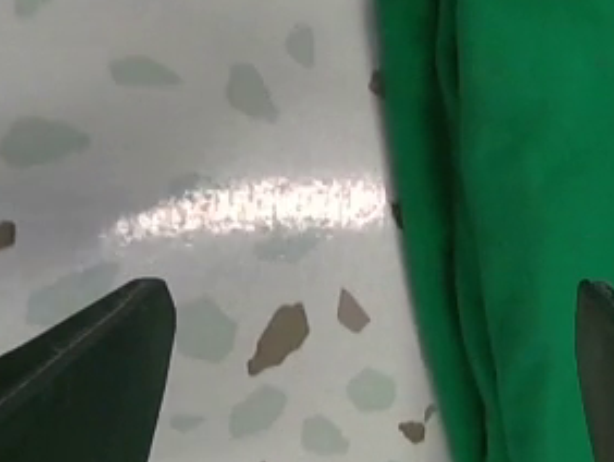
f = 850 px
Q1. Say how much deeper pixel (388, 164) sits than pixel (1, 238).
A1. Pixel (388, 164) is farther by 0.028 m.

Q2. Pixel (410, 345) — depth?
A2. Approximately 0.232 m.

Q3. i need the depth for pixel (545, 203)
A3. It's about 0.200 m away.

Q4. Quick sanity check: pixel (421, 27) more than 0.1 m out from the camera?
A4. Yep

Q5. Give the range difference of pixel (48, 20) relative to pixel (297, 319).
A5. About -0.044 m.

